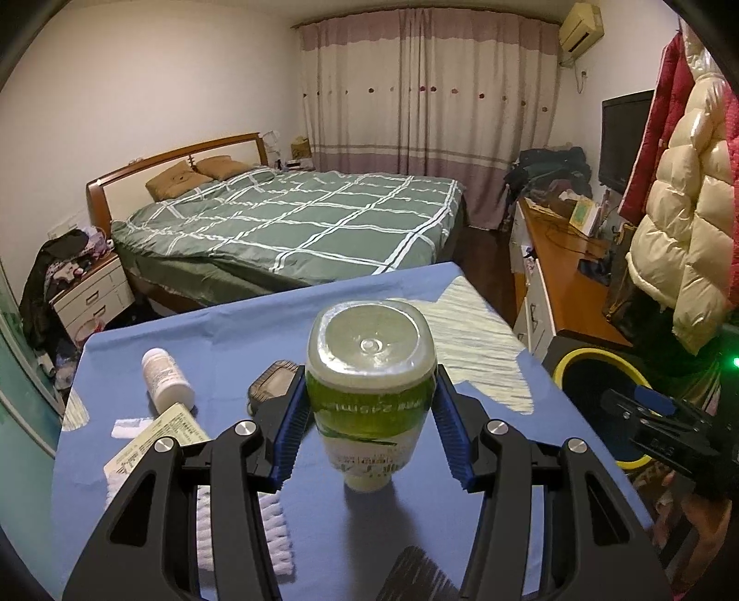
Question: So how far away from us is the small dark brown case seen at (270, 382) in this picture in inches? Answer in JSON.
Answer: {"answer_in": 10.1}

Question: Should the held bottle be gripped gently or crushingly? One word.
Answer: Gently

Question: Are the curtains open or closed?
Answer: Closed

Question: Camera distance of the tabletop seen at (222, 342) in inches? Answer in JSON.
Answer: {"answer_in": 12.9}

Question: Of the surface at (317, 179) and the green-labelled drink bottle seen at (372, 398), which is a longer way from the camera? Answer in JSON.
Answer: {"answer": "surface at (317, 179)"}

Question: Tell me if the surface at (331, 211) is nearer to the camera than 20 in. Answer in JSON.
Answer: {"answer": false}

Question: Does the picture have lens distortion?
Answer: Yes, wide-angle fisheye distortion

